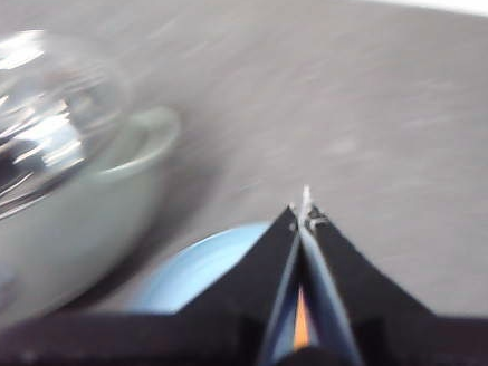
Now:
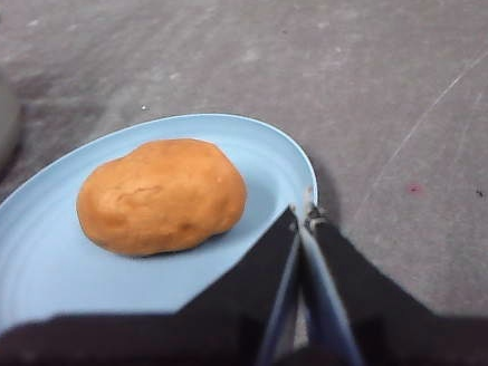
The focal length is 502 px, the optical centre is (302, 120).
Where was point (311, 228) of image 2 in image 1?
on the gripper
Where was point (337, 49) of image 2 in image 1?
[421, 162]
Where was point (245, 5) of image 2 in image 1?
[345, 69]
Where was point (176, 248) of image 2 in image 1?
out of view
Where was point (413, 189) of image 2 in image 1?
hidden
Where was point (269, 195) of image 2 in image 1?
hidden
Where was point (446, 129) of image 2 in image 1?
out of view
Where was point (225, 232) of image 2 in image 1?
hidden
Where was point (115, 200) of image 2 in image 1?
hidden
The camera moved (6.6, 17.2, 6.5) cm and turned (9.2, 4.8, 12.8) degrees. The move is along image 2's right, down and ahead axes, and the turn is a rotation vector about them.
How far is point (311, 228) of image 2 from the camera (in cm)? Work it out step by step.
In image 1: it moves with the camera, so can't triangulate
Depth by eye ≈ 11.2 cm
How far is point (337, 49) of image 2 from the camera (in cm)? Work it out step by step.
In image 1: (421, 162)
Lens distortion: small
With the camera's turn undone = (421, 162) rotated by (-9.2, -4.8, -12.8) degrees = (395, 220)
Parallax in y = 220 - 49 = 171 px
Pixels from centre = 220 - 120 = 100 px
Depth = (focal length · move down - pixels from centre · move ahead) / parallax = (502 · 17.2 - 100 · 6.5) / 171 = (8634.4 - 650) / 171 = 7984.4 / 171 = 46.7 cm
